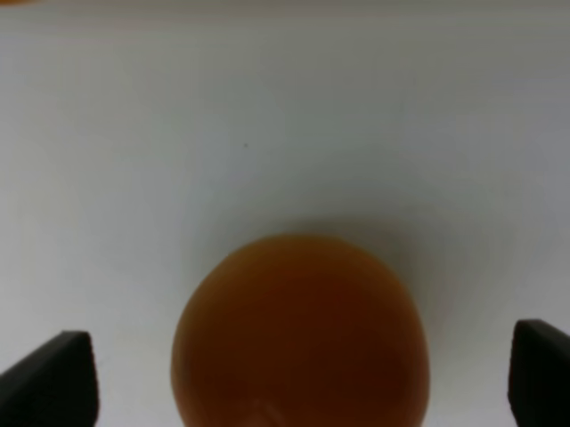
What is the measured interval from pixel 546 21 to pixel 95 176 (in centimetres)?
14.0

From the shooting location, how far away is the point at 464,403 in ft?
0.541

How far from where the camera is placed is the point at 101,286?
16.8 cm

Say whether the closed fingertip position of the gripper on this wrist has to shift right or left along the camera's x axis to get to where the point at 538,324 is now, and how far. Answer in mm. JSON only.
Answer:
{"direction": "right", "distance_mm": 48}

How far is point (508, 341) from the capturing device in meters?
0.163

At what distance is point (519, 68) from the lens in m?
0.157

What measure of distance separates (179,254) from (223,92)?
0.168ft

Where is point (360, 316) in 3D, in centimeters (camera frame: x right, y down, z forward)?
(1.7, 2.2, 12.0)

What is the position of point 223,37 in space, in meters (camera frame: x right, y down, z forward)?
(-0.018, -0.053, 0.161)

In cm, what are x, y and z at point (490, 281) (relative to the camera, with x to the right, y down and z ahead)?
(6.2, 1.9, 16.2)

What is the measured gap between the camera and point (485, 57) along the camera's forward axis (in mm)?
157

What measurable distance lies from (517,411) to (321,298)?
0.048m

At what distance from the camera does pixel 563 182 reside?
0.520 ft

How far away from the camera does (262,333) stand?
0.120 meters

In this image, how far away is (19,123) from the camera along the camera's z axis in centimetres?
16.5

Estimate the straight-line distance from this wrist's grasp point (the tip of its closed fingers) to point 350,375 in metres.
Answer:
0.011

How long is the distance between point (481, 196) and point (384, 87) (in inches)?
1.70

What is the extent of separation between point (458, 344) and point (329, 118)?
0.258 ft

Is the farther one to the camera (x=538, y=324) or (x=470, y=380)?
(x=470, y=380)

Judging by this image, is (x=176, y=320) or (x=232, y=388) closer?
(x=232, y=388)

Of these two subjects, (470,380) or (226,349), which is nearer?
(226,349)

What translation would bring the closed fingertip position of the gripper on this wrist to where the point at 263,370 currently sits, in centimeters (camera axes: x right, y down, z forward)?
(-0.9, 0.3, -0.3)

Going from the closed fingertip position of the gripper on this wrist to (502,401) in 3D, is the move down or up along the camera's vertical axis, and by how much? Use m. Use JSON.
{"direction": "down", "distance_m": 0.025}

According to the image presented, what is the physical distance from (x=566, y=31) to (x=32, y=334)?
0.605ft

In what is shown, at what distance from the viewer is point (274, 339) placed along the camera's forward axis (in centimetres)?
11.8
